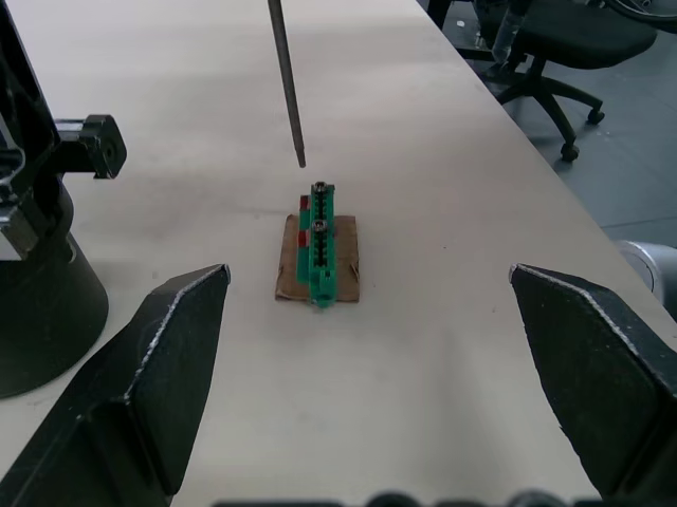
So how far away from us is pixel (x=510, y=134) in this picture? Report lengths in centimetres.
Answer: 20.4 centimetres.
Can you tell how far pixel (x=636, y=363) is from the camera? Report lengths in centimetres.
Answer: Depth: 6.1 centimetres.
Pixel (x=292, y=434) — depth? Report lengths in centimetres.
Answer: 10.2 centimetres.
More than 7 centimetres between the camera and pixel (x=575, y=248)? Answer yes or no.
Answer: Yes.
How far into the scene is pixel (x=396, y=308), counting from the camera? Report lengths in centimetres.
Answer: 12.9 centimetres or so.
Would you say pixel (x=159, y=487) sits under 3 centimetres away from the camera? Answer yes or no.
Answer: No.
